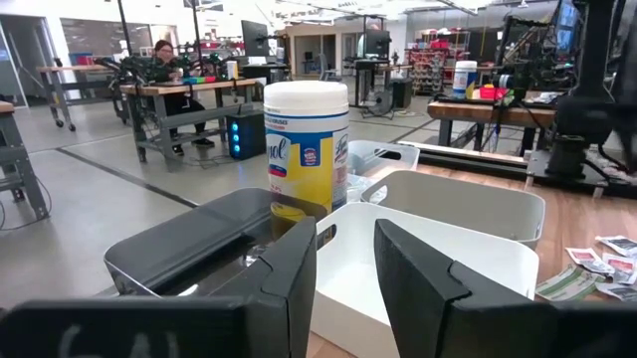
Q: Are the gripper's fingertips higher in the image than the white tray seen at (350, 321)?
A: yes
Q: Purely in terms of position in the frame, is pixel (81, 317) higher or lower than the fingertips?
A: lower
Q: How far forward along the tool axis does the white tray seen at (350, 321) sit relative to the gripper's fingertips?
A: 11.1 centimetres
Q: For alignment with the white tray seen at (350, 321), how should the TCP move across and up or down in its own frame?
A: 1.4 centimetres to the right, 14.0 centimetres down
